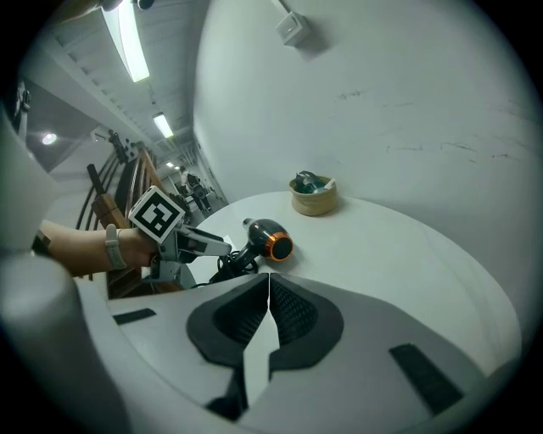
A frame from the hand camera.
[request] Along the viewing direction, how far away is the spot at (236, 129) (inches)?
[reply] 34.5 inches
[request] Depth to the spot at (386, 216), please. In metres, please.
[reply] 0.278 metres
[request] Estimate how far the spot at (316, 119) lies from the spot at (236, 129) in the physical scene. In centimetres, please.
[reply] 74.0 centimetres
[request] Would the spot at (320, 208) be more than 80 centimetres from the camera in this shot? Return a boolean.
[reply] false
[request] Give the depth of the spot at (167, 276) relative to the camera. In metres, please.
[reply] 0.183 metres
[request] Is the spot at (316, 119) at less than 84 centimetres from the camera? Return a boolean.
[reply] true
